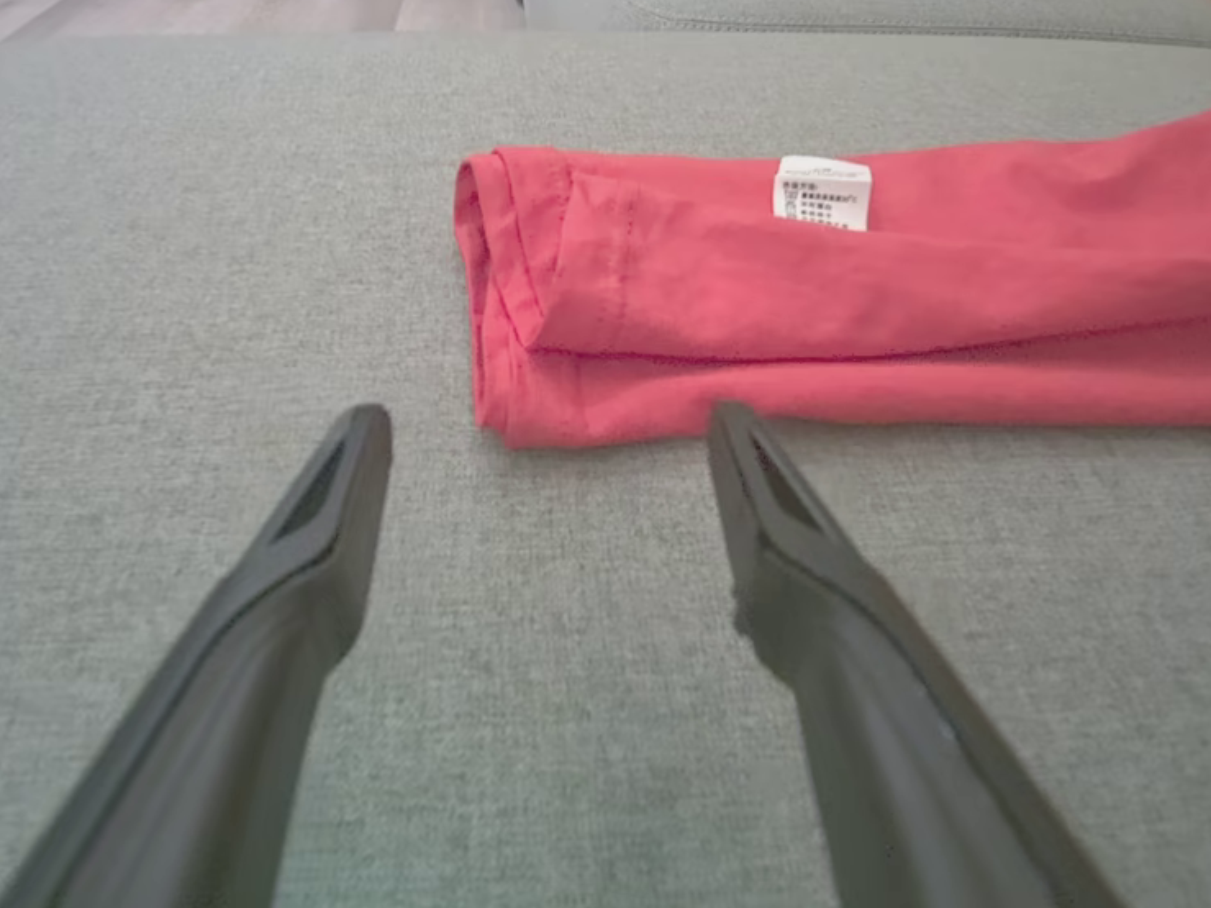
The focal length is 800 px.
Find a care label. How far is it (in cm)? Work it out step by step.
Location: (825, 186)
Edge pixels: (776, 183), (869, 199)
Size in pixels = sqrt((869 - 776)^2 + (199 - 183)^2) = 94 px
Real size ≈ 2.6 cm
Distance from the camera = focal length * real size / size in pixels = 800 * 2.6 / 94 = 22.1 cm
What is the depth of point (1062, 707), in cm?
13.9
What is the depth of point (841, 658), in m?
0.074
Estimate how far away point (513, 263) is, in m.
0.183
